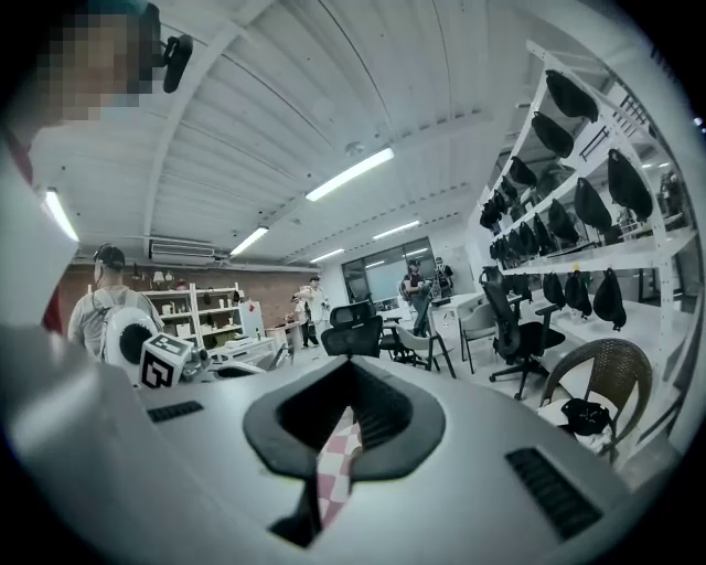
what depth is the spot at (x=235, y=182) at 177 centimeters.
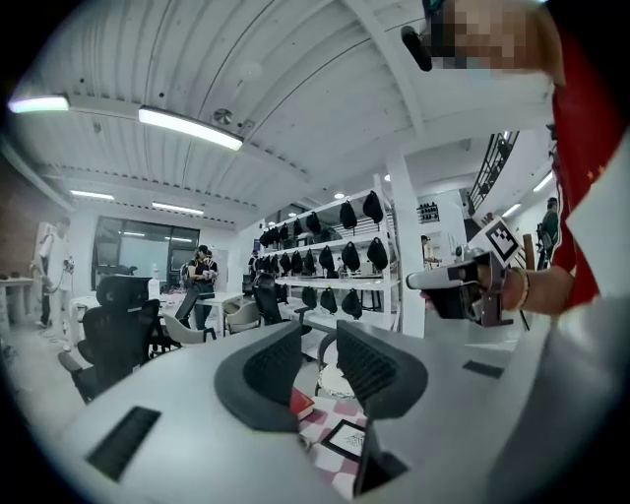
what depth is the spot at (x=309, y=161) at 223 centimeters.
